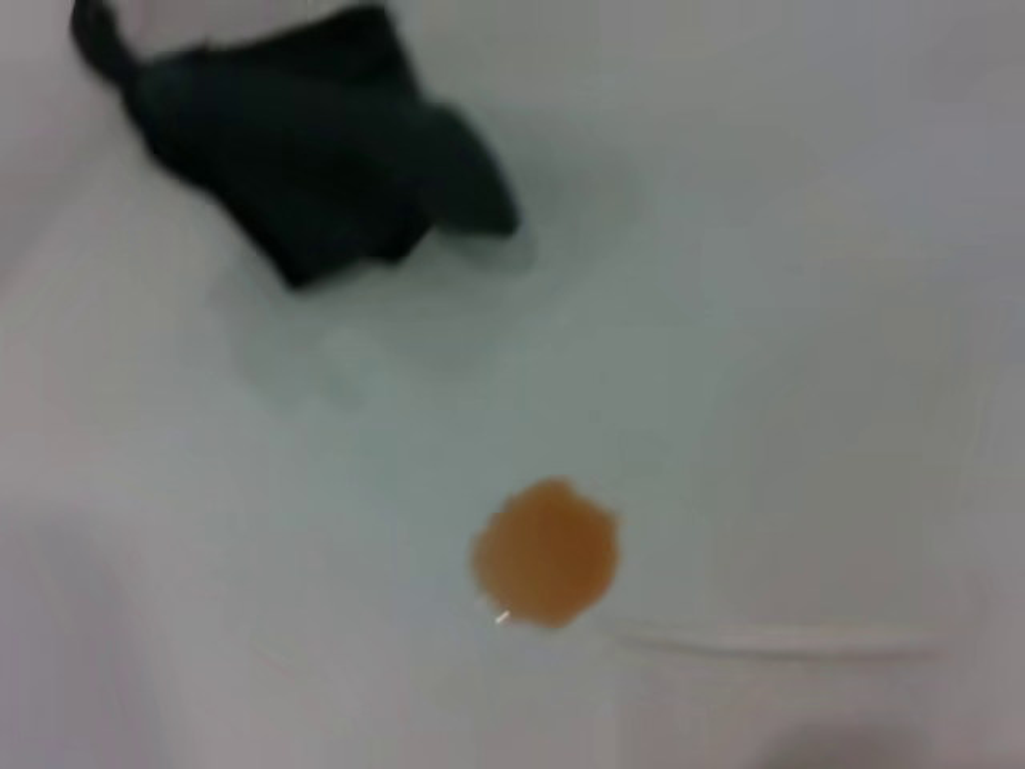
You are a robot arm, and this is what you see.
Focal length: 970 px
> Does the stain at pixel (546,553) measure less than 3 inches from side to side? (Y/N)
Y
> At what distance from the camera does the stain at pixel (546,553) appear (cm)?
27.3
